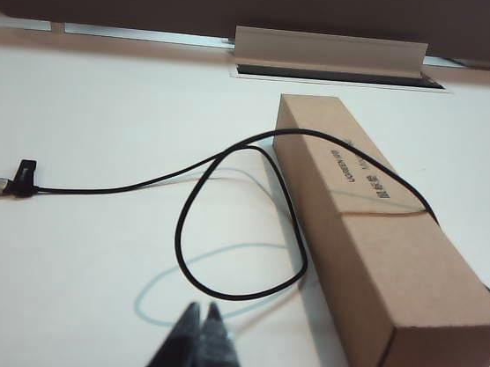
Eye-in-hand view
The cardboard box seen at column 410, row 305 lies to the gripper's right.
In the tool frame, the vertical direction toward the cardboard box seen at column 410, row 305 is down.
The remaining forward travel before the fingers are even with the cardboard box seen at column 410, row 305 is 7.9 cm.
